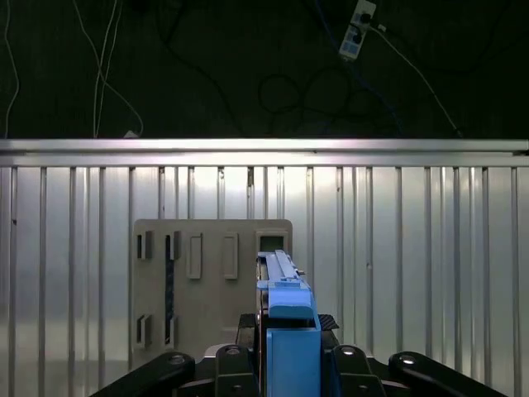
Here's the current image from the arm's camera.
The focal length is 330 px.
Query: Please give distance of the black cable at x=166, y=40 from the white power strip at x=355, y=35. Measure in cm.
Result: Around 74.2 cm
